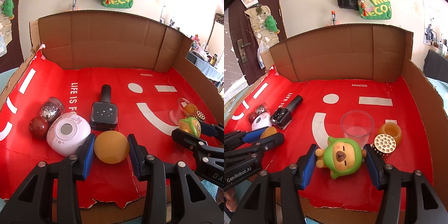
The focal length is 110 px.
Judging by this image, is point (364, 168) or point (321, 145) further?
point (321, 145)

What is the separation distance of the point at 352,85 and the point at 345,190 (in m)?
0.206

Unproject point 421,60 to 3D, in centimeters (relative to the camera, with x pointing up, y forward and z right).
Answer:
(69.0, 90.0, 107.7)

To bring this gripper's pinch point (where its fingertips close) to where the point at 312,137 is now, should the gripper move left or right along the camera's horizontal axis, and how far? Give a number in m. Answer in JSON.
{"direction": "left", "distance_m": 0.042}

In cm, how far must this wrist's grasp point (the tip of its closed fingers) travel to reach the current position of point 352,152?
3.6

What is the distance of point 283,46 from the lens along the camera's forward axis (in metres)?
0.218

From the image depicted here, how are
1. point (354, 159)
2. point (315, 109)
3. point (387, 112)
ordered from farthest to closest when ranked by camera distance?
point (315, 109), point (387, 112), point (354, 159)

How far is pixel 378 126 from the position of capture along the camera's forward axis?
0.151m

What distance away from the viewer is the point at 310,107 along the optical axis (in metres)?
0.200

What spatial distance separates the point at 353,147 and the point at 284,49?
0.289 m

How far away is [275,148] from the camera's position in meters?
0.143

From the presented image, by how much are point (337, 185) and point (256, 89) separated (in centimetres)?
28.7

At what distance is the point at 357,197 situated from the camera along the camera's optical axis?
0.084 meters

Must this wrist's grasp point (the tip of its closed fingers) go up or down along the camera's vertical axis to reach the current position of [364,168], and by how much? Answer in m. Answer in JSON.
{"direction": "down", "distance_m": 0.021}

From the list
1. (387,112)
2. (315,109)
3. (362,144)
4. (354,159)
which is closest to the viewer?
(354,159)

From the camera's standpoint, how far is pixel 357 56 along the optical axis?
0.208 meters

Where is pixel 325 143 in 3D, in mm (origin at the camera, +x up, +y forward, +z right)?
(-44, 142, -15)

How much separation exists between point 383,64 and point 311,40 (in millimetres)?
172

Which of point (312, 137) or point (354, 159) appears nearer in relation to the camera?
point (354, 159)

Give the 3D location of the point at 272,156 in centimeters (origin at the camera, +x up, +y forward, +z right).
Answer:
(-6.8, 13.3, -10.1)

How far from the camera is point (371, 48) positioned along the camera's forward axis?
0.185 meters

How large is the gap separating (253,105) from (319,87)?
0.590ft

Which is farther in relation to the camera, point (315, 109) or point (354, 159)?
point (315, 109)

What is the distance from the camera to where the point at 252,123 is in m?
0.167

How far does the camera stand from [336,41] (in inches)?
7.61

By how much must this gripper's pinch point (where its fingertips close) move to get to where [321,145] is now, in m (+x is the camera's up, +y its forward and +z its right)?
(-0.001, 0.015, -0.027)

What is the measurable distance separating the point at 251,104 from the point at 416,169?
34.7cm
